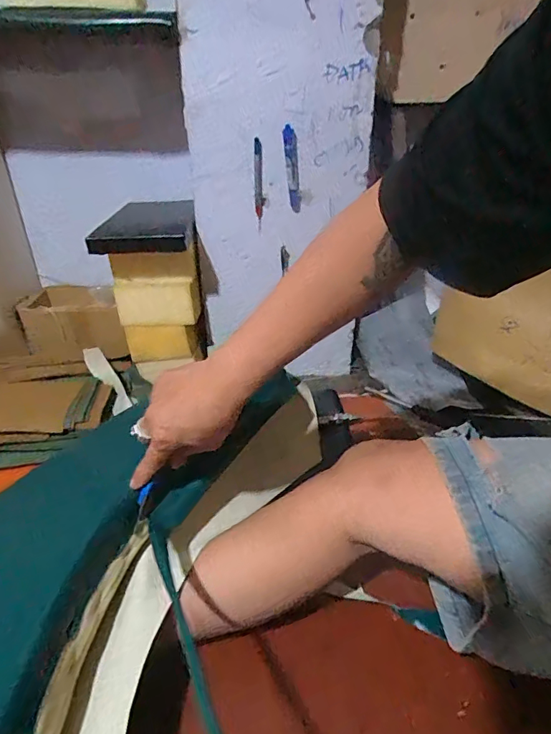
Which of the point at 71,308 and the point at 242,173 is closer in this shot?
the point at 242,173

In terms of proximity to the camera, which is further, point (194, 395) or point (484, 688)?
point (484, 688)

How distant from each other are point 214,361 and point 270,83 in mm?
548

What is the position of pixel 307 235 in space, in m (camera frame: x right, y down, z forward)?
(0.062, -0.251, 0.882)

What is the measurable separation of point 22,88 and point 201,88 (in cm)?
42.1

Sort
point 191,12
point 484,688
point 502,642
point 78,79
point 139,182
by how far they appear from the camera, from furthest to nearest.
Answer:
point 139,182
point 78,79
point 191,12
point 484,688
point 502,642

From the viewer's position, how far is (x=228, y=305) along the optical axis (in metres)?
0.968

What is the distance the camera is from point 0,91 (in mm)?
919

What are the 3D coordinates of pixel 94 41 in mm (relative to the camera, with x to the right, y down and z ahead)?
(-324, -584, 839)

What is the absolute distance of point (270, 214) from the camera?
86.8 centimetres

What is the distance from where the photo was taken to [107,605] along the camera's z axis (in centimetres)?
46.4

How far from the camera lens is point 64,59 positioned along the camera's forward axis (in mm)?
873

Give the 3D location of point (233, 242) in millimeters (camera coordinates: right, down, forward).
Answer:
(-80, -239, 889)

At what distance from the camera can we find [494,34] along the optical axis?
827mm

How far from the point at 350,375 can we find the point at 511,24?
0.720m

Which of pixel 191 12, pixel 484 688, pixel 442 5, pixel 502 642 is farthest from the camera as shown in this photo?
pixel 442 5

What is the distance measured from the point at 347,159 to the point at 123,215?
46.1cm

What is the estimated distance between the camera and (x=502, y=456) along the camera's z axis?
47.0cm

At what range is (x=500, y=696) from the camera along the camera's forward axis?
56.3 cm

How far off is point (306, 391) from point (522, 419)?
444 mm

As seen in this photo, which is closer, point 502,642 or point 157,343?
point 502,642

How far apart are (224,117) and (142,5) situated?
0.202m

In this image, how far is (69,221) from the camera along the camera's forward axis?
1.121 metres
